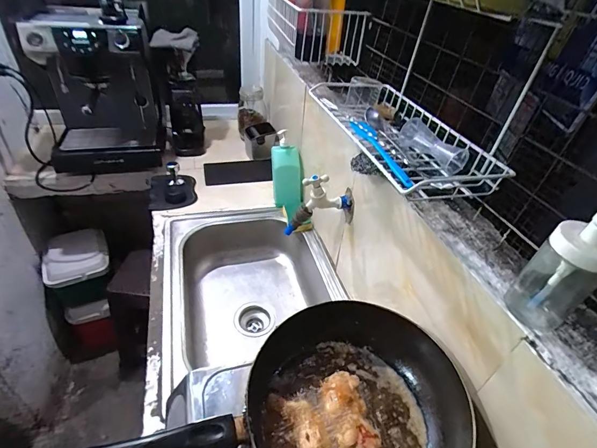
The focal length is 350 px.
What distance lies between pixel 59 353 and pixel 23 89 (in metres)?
1.033

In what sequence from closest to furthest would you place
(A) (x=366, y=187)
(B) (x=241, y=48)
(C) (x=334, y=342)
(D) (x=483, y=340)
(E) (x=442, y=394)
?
(D) (x=483, y=340) → (E) (x=442, y=394) → (C) (x=334, y=342) → (A) (x=366, y=187) → (B) (x=241, y=48)

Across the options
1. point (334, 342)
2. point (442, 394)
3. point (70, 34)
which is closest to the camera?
point (442, 394)

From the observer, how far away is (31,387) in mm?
1162

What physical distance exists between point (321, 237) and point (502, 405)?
636 mm

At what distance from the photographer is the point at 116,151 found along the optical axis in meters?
1.186

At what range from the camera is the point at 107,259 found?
4.363 ft

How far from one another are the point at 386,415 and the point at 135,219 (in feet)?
5.039

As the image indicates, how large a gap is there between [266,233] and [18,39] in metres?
0.994

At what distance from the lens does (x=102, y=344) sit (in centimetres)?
145.0

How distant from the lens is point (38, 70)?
3.851 ft

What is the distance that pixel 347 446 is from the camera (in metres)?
0.444

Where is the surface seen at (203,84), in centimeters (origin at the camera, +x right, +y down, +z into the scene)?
(-59.5, -87.8, 216.6)

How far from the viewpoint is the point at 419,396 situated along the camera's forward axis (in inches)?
20.13

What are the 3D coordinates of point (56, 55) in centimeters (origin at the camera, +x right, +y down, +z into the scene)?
(-76.0, -52.8, 108.2)

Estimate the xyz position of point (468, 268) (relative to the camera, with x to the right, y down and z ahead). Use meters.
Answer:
(0.224, 0.058, 0.456)

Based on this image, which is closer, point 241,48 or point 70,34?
point 70,34

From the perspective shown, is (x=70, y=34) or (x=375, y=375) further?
(x=70, y=34)

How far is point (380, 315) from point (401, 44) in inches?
20.10

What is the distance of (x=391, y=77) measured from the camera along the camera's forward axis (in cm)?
70.7

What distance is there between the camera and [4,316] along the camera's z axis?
1.028m

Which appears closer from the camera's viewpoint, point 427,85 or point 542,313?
point 542,313

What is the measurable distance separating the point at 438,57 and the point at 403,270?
0.367 m
